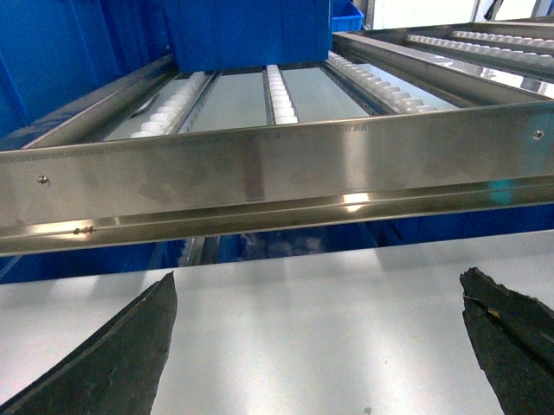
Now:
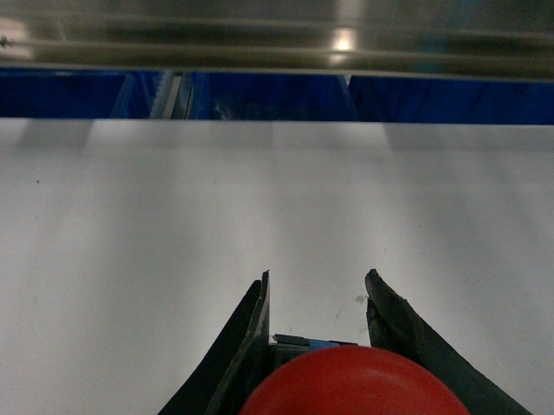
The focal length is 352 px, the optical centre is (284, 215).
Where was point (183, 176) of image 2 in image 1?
[213, 312]
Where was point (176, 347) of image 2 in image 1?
out of view
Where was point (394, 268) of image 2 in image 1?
[396, 379]
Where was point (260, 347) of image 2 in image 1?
on the gripper
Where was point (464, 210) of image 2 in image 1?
[454, 318]
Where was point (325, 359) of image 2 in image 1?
out of view
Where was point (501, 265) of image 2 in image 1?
hidden
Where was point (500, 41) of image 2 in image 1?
[443, 186]
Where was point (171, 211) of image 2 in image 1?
[204, 343]
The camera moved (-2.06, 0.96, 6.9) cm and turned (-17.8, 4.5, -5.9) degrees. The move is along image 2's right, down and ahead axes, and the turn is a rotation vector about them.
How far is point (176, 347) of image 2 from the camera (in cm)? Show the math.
Same point in image 1: out of view, so can't triangulate
Depth ≈ 21.2 cm
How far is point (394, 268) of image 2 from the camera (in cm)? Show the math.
Same point in image 1: (396, 379)
Lens distortion: small
With the camera's turn undone = (396, 379) rotated by (17.8, -4.5, 5.9) degrees = (347, 266)
Shift in x = 347 − 394 = -47 px
Pixels from centre = 347 − 284 = 63 px
Depth = (focal length × move right − pixels from centre × move ahead) / shift = (352 × (-2.06) − 63 × 6.9) / (-47) = (-725.12 − 434.7) / (-47) = -1159.82 / (-47) = 24.7 cm
